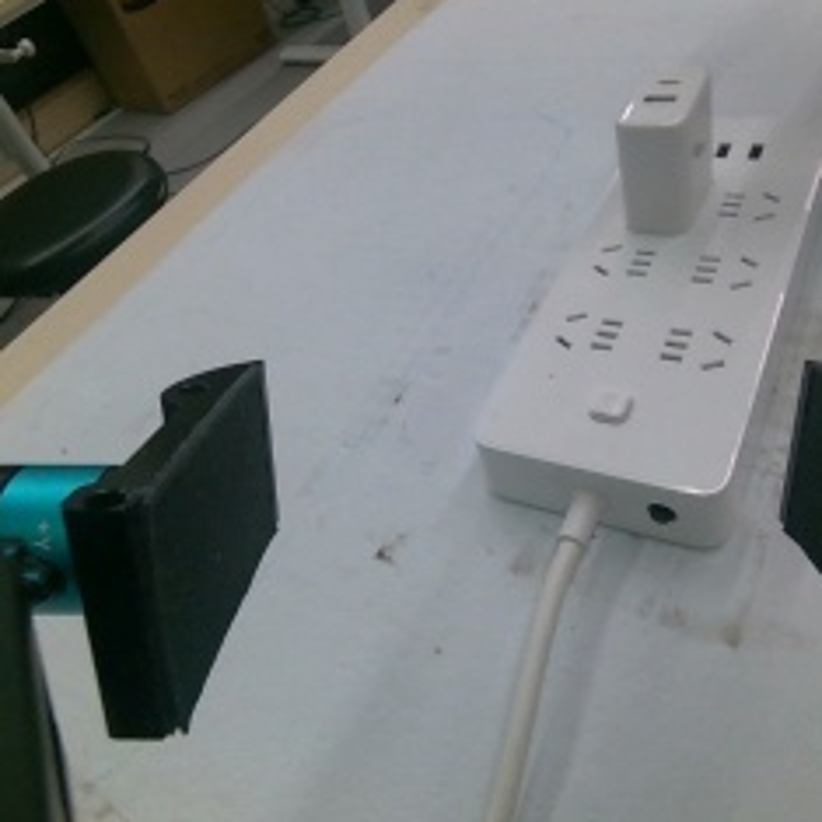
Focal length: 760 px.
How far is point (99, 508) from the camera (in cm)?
7.1
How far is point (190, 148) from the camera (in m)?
2.306
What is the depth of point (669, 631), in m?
0.229
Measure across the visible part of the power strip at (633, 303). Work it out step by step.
Real span ≈ 8.4 cm
Edges: (557, 283), (770, 339)
Span in pixels = √((770 − 557)² + (339 − 283)²) = 220 px
